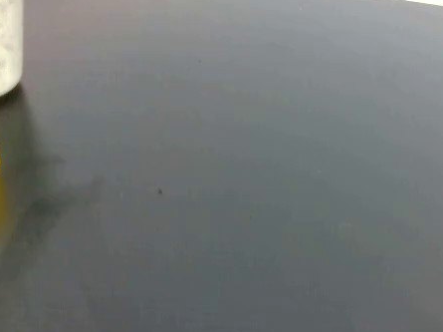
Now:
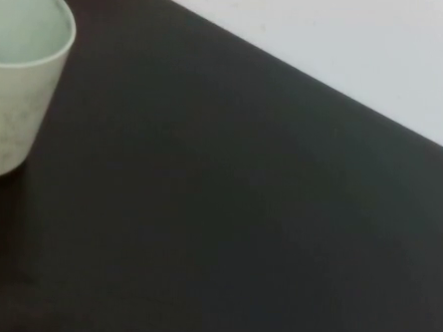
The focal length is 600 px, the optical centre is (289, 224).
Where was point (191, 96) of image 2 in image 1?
[165, 13]
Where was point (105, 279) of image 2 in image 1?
[138, 147]
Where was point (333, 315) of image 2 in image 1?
[367, 134]
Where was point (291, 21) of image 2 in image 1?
out of view
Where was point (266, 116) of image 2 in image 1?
[241, 13]
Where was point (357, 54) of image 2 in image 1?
out of view
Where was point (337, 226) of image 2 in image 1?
[344, 74]
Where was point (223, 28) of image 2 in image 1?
out of view
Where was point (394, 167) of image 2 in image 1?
[381, 25]
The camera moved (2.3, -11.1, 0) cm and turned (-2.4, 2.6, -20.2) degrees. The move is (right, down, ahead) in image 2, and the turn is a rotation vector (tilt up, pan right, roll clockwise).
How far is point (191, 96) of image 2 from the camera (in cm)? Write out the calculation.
In image 1: (165, 13)
Lens distortion: small
With the camera's turn undone = (165, 13) rotated by (2.4, -2.6, 20.2) degrees = (222, -53)
Disparity in y = -53 - 96 = -149 px
Pixels from centre = -53 - 224 = -277 px
Depth = (focal length * move down - pixels from centre * move ahead) / disparity = (600 * (-11.1) - (-277) * 0) / (-149) = (-6660 - 0) / (-149) = -6660 / (-149) = 44.7 cm
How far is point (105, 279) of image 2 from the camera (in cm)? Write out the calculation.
In image 1: (138, 147)
Lens distortion: small
With the camera's turn undone = (138, 147) rotated by (2.4, -2.6, 20.2) degrees = (149, 67)
Disparity in y = 67 - 279 = -212 px
Pixels from centre = 67 - 224 = -157 px
Depth = (focal length * move down - pixels from centre * move ahead) / disparity = (600 * (-11.1) - (-157) * 0) / (-212) = (-6660 - 0) / (-212) = -6660 / (-212) = 31.4 cm
